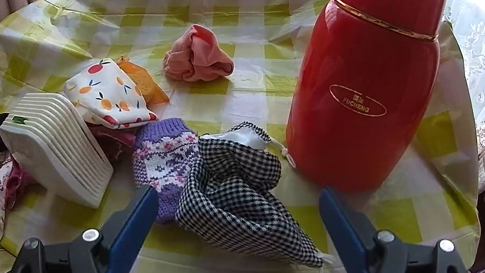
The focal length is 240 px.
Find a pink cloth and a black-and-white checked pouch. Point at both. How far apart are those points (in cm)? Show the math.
Pink cloth: at (197, 60), depth ≈ 31.9 cm
Black-and-white checked pouch: at (235, 190), depth ≈ 15.4 cm
Offset across the image ≈ 14.3 cm
Depth offset = 31.9 − 15.4 = 16.5 cm
Distance = √(offset across the image² + depth offset²) = √(14.3² + 16.5²) = 21.8 cm
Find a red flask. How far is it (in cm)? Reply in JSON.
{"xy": [370, 67], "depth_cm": 14.0}
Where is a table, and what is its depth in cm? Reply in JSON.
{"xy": [381, 221], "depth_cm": 19.2}
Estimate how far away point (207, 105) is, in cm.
31.9
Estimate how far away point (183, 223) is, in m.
0.16
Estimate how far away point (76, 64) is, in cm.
41.4
